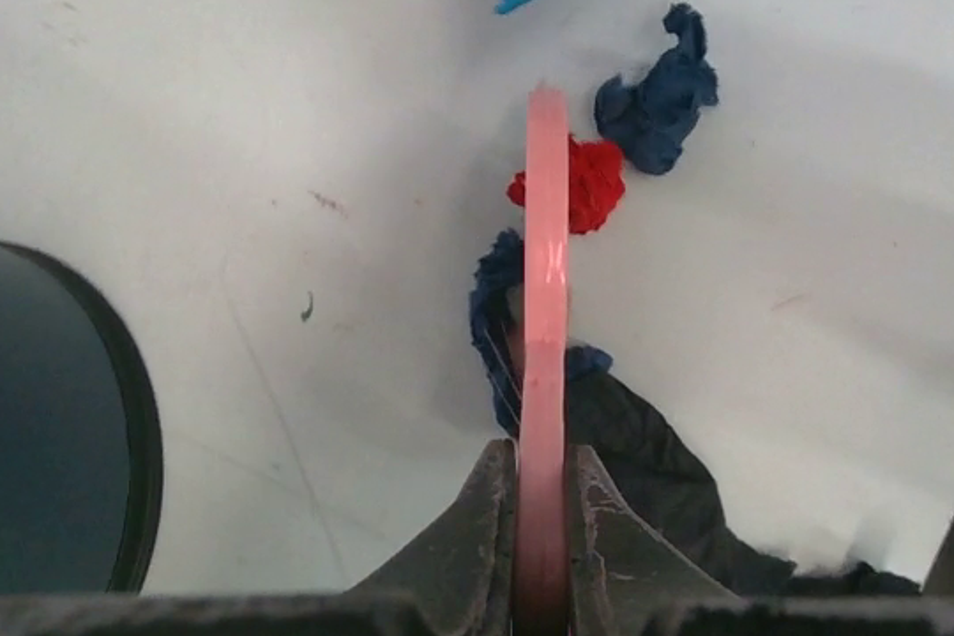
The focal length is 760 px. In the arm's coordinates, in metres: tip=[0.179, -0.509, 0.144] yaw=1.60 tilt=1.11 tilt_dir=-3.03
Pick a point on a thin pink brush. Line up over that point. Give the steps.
Thin pink brush: at (546, 280)
Where the gripper would land: (618, 495)
Error right in the picture: about 0.006 m (measured parallel to the ground, though from here the point appears left of the landing spot)
Error up in the picture: about 0.026 m
Picture right, in the arm's axes = (cos(yaw), sin(yaw)) = (cos(1.60), sin(1.60)) = (-0.029, 1.000)
Picture up, in the arm's axes = (-sin(yaw), cos(yaw)) = (-1.000, -0.029)
Move = error right * picture right + error up * picture up = 0.006 * (-0.029, 1.000) + 0.026 * (-1.000, -0.029) = (-0.026, 0.005) m
Goal = tip + move = (0.179, -0.509) + (-0.026, 0.005) = (0.153, -0.504) m
Length of the move = sqrt((-0.026)^2 + 0.005^2) = 0.026 m
Lined up already (within 0.02 m)? 0.026 >= 0.02, so no
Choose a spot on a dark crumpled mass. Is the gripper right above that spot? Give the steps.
Dark crumpled mass: at (663, 474)
Where the gripper would land: (618, 495)
Error right in the picture: about 0.017 m
Error up in the picture: about 0.007 m
Picture right, in the arm's axes = (cos(yaw), sin(yaw)) = (cos(1.60), sin(1.60)) = (-0.029, 1.000)
Picture up, in the arm's axes = (-sin(yaw), cos(yaw)) = (-1.000, -0.029)
Move = error right * picture right + error up * picture up = 0.017 * (-0.029, 1.000) + 0.007 * (-1.000, -0.029) = (-0.007, 0.017) m
Goal = tip + move = (0.179, -0.509) + (-0.007, 0.017) = (0.172, -0.492) m
Length of the move = sqrt((-0.007)^2 + 0.017^2) = 0.018 m
Lined up (within 0.02 m)? 0.018 < 0.02, so yes
